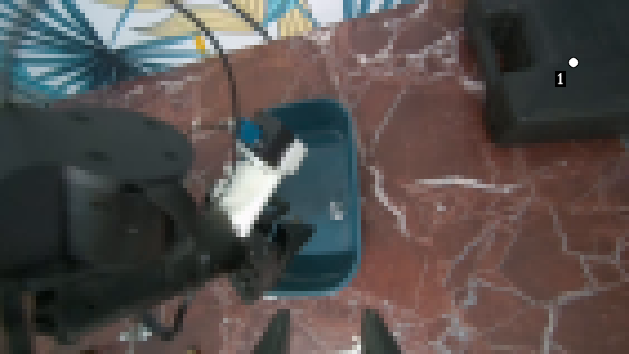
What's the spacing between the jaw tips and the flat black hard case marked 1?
Something like 38.3 cm.
